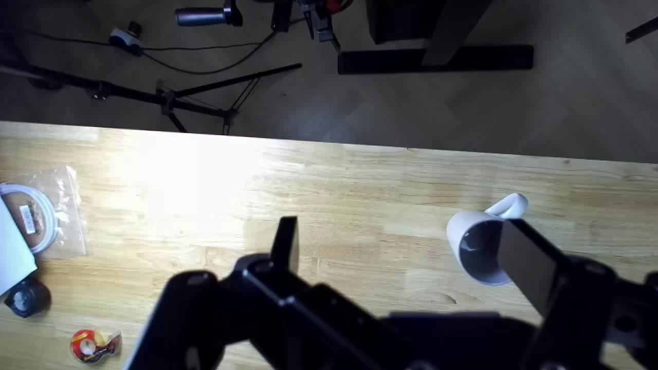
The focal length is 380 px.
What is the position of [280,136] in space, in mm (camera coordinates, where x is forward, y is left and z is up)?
(1353, 178, 181)

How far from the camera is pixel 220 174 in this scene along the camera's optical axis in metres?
0.630

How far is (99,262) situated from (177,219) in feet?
0.568

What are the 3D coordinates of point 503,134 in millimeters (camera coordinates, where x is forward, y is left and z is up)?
(1239, -566, 171)

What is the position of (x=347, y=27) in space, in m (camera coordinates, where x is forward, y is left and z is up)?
(1.317, -0.060, 0.557)

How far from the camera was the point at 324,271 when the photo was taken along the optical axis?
62.0 centimetres

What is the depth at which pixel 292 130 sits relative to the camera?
1346mm

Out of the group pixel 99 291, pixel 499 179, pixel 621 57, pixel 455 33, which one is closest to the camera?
pixel 499 179

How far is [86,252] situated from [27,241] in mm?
109

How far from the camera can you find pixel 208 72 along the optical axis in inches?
55.66

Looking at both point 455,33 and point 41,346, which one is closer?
point 41,346

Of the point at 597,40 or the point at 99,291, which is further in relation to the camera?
the point at 597,40

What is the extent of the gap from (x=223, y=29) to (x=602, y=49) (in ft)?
4.169

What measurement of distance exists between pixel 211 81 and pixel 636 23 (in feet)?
4.634

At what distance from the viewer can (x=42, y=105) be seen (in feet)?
5.018

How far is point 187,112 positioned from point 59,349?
0.924 m

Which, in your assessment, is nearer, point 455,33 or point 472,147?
point 455,33

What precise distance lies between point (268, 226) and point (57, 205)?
386 mm

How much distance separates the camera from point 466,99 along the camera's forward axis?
1.248m

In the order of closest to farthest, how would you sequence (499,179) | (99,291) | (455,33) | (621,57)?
(499,179) → (99,291) → (455,33) → (621,57)

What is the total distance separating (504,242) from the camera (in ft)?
0.517

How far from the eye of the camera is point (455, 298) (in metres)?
0.595

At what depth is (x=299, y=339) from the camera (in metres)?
0.095
